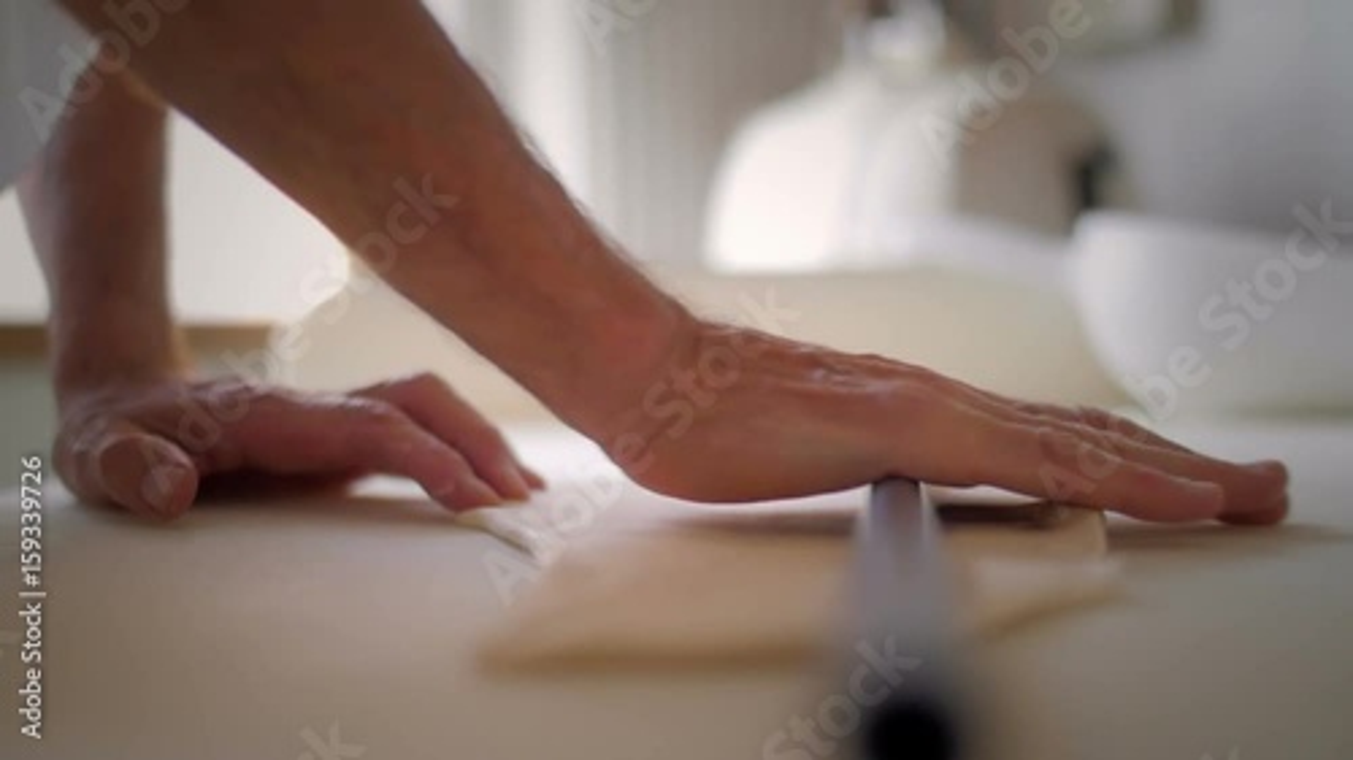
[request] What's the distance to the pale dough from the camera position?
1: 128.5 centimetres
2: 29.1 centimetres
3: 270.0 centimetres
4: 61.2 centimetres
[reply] 4: 61.2 centimetres
